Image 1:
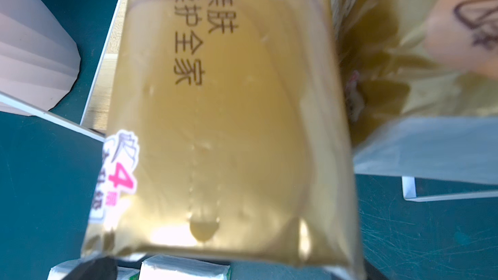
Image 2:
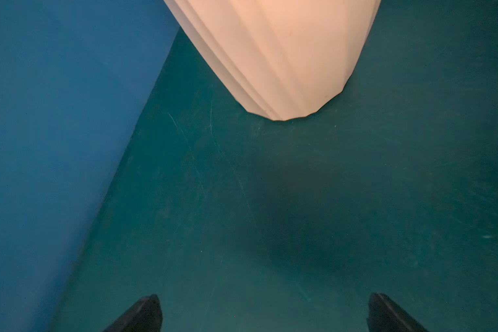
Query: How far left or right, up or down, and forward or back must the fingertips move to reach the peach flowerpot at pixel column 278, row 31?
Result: 0.008 meters to the right, 0.096 meters up, 0.075 meters forward.
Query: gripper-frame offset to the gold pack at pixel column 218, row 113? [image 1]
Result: 0.002 meters to the left, 0.059 meters up, 0.005 meters back.
